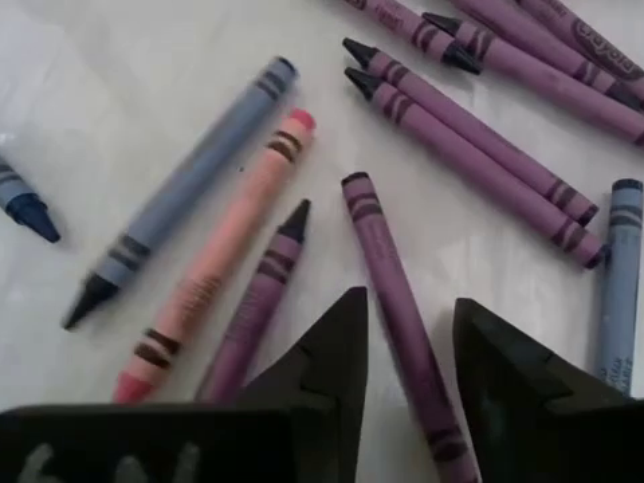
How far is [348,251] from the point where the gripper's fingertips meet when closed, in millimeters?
23

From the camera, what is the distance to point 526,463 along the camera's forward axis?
6.2 centimetres

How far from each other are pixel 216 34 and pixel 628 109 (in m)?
0.132

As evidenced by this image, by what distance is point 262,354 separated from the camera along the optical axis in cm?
10.7

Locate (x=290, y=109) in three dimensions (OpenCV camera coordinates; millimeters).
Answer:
(-9, -40, 132)

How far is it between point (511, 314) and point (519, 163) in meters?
0.042

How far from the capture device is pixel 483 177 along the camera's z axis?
0.381 ft

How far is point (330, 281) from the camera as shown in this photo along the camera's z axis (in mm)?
113

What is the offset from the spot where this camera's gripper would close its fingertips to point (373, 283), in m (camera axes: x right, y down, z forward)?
(-0.008, -0.008, 0.004)

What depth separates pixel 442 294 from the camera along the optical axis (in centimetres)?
11.2

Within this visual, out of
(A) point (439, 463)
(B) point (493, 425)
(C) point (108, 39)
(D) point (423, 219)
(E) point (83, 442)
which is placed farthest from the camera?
(C) point (108, 39)

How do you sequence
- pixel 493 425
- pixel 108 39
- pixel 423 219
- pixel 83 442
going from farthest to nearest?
pixel 108 39, pixel 423 219, pixel 493 425, pixel 83 442

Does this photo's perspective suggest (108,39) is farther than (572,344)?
Yes

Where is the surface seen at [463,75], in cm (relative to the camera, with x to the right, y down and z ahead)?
(4.6, -5.3, 13.5)

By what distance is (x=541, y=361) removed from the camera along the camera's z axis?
67 millimetres

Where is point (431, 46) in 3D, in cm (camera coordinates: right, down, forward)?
(3.5, -6.2, 13.4)

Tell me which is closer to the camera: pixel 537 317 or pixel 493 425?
pixel 493 425

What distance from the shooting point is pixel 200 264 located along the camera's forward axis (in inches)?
4.42

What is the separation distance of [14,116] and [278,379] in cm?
12.1

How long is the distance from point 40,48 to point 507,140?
0.482ft

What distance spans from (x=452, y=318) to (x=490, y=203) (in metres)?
0.037

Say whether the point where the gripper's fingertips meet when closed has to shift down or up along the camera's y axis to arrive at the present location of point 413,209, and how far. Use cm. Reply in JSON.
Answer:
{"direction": "up", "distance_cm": 2.8}

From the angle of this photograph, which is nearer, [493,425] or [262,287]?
[493,425]

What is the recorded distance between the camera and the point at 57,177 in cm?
12.6

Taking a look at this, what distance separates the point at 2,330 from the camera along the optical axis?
0.368ft

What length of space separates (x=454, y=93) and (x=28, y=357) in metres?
0.136

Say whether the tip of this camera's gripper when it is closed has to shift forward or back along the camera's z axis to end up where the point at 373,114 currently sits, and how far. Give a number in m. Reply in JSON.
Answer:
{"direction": "forward", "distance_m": 0.022}
